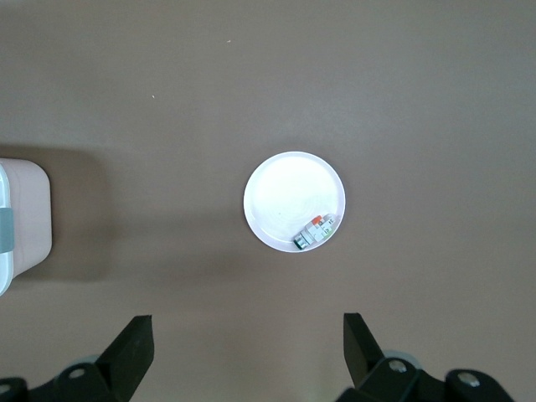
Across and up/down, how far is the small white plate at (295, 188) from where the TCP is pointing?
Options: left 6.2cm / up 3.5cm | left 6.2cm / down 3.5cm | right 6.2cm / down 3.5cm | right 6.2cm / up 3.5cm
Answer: right 6.2cm / up 3.5cm
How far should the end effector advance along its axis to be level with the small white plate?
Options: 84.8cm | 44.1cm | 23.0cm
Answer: 44.1cm
